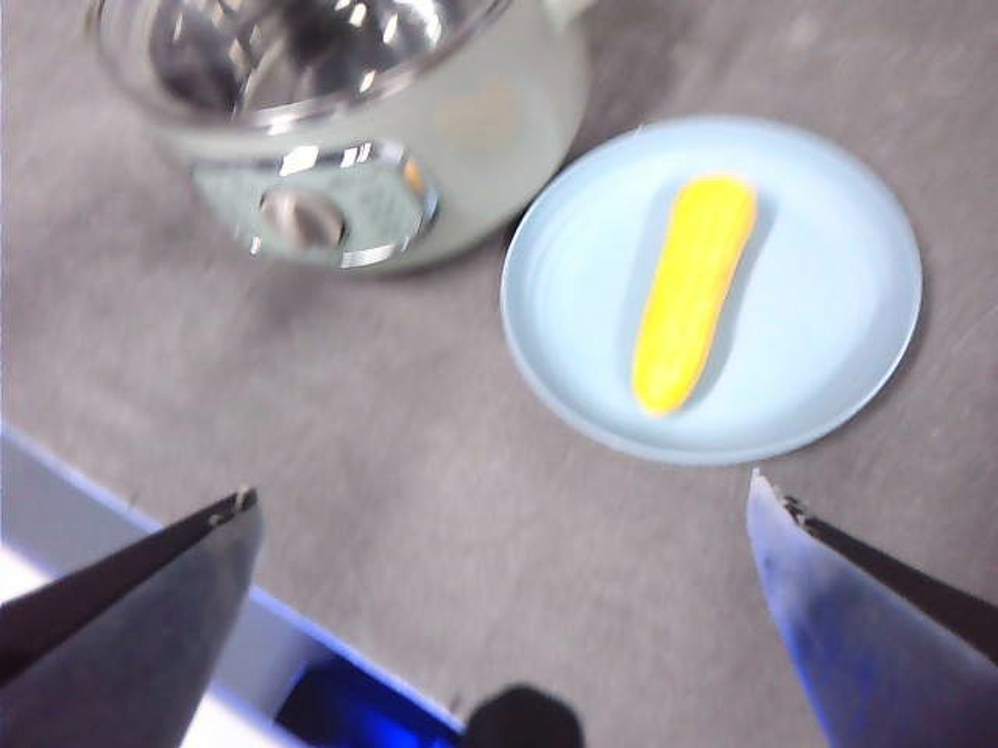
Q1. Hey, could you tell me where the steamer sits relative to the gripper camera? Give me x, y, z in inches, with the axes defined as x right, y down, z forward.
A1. -2.7, -4.1, 12.5

